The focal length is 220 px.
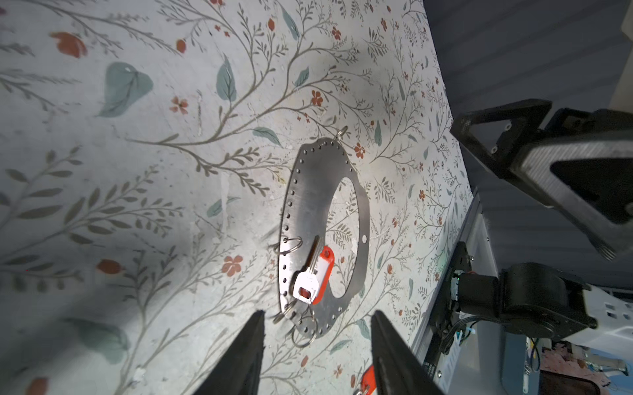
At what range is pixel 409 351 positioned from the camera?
2.83 inches

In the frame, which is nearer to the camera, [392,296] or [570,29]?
[392,296]

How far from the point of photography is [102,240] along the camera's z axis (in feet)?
0.364

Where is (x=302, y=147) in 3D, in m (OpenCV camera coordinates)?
(-0.013, -0.042, 0.202)

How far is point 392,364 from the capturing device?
6.8 centimetres

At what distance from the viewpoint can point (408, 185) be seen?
33.5 cm

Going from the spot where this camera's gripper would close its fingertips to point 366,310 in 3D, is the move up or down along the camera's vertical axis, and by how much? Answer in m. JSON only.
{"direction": "down", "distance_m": 0.064}

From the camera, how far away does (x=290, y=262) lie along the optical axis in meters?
0.182

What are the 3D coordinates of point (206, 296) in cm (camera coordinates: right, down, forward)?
(-7.0, 5.8, 14.0)

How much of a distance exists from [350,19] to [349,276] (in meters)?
0.286

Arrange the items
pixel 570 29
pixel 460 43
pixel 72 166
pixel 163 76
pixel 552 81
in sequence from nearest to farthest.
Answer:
pixel 72 166 < pixel 163 76 < pixel 570 29 < pixel 552 81 < pixel 460 43

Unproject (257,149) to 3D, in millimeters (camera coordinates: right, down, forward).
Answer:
(-46, -35, 173)

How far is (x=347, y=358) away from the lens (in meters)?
0.216

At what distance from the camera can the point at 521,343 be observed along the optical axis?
56.5 centimetres

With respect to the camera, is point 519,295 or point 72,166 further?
point 519,295

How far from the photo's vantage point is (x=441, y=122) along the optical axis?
0.452 m

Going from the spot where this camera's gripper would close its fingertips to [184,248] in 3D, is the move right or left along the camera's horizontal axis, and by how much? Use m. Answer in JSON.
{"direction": "left", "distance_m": 0.079}

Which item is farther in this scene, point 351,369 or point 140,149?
point 351,369

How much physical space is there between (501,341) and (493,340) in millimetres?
80

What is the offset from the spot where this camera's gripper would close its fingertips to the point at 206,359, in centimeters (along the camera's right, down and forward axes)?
(-6.7, 4.2, 4.2)

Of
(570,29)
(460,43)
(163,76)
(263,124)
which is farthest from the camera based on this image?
(460,43)

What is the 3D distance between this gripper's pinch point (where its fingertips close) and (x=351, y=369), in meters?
0.167

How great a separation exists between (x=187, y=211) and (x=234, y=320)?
75mm

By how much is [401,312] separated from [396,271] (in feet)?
0.164

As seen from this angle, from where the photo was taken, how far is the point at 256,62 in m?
0.179

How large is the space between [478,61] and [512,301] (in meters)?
0.449

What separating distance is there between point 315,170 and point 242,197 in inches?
2.99
